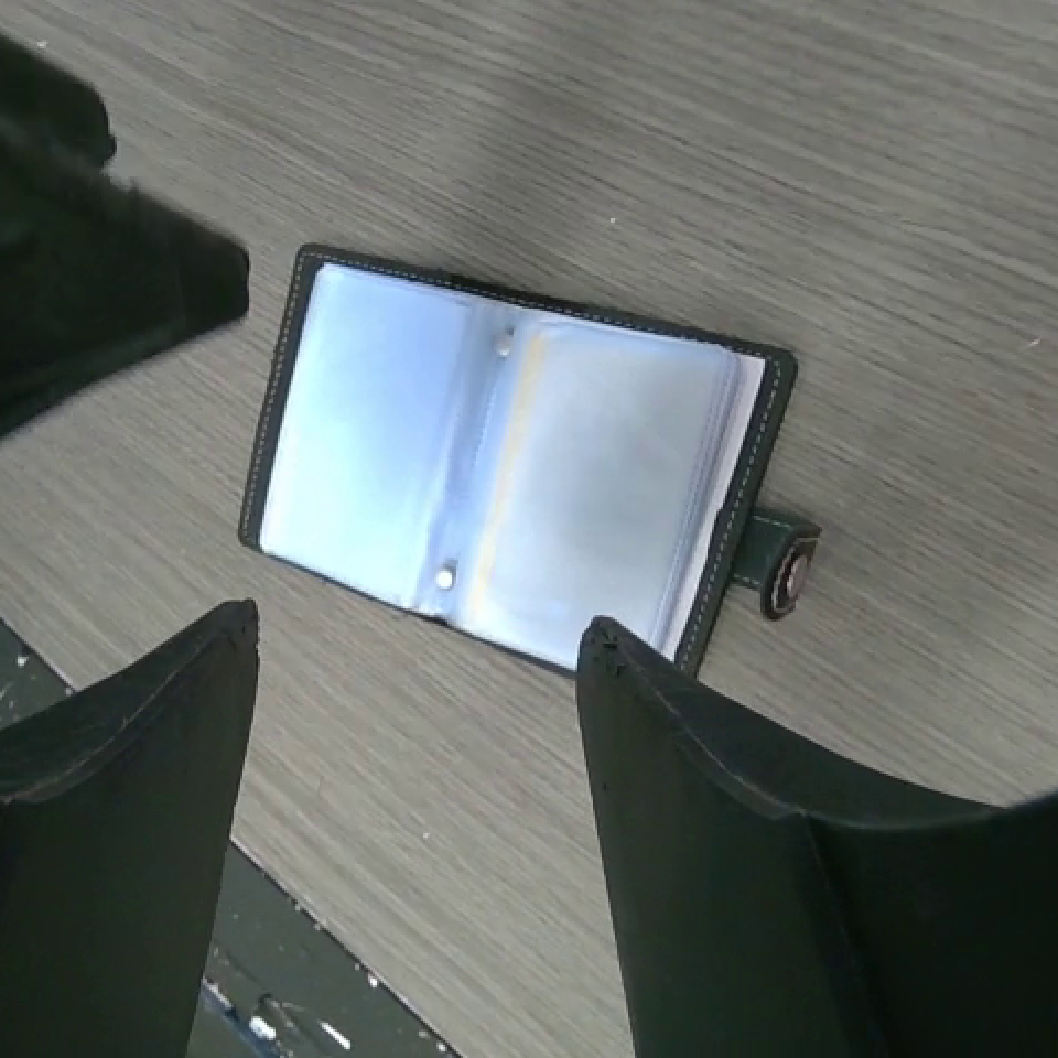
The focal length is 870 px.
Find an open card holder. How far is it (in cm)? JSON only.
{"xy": [514, 452], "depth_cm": 24.7}
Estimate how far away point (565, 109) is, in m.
0.24
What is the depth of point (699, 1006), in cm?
8.2
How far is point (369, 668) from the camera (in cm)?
28.6
